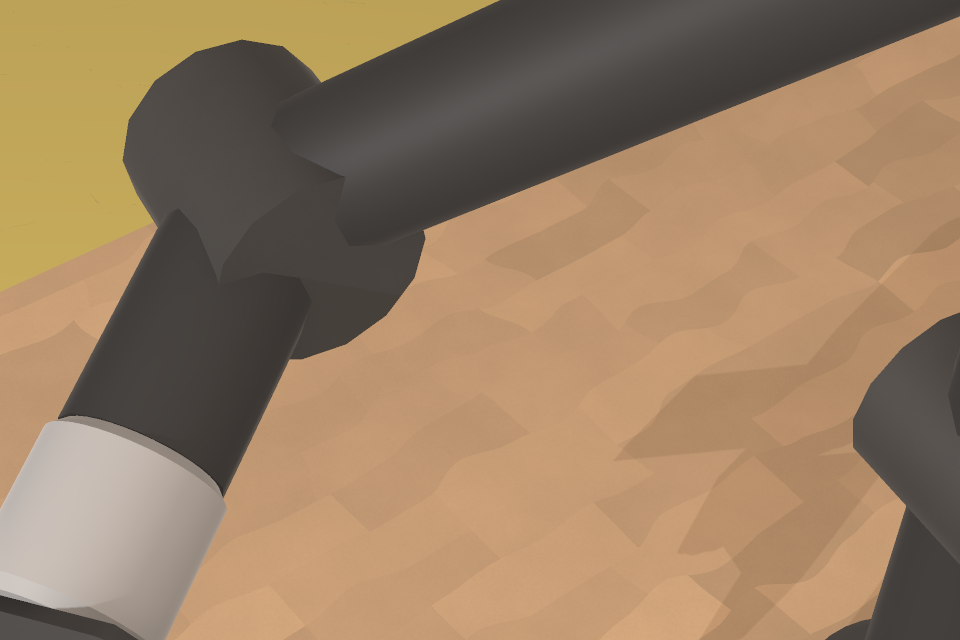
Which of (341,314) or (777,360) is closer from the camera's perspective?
(341,314)

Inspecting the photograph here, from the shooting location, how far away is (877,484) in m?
0.621

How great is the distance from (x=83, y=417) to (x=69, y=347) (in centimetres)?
27.2

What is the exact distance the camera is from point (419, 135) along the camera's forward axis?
1.267 ft

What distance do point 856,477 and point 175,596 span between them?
1.004 ft

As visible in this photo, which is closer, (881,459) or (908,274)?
(881,459)

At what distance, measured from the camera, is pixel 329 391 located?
2.106 ft

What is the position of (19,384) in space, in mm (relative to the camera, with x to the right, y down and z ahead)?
(-162, 23, 639)

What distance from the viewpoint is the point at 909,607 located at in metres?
0.465

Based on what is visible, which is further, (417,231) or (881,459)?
(881,459)

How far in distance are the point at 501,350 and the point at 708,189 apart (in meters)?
0.127

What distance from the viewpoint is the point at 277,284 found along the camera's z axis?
1.329 ft

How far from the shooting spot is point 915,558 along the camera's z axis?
0.456 metres

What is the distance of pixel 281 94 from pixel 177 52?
167.7 centimetres

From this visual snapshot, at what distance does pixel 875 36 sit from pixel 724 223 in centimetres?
36.5

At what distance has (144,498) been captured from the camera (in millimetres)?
378

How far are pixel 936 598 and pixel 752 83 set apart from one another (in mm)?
161

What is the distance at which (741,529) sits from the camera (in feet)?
1.981

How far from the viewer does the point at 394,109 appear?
388 mm

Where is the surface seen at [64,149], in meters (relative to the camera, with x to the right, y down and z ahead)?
(-0.438, -0.180, 1.917)

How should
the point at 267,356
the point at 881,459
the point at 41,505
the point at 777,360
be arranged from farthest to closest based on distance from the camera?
1. the point at 777,360
2. the point at 881,459
3. the point at 267,356
4. the point at 41,505

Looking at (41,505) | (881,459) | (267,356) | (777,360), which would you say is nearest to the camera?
(41,505)

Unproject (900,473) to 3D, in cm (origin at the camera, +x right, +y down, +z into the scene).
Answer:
(10.1, 3.7, 43.9)
